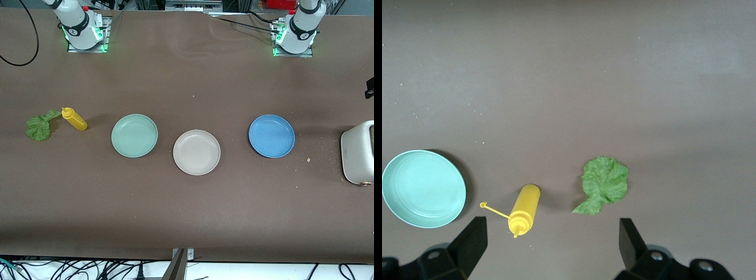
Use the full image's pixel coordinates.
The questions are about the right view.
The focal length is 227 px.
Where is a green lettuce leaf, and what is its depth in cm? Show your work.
Pixel: (605, 184)
Edge pixels: (596, 213), (610, 158)
Span in pixels = √((610 − 596)² + (213 − 158)²) = 57 px
Physical span ≈ 14.4 cm
Distance = focal length × physical span / span in pixels = 227 × 14.4 / 57 = 57.3 cm
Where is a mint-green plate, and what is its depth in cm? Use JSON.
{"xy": [423, 188], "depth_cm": 55.3}
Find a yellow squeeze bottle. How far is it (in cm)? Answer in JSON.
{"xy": [524, 208], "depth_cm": 43.6}
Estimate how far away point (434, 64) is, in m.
0.50
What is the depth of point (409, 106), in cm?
52.2
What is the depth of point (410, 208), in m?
0.56
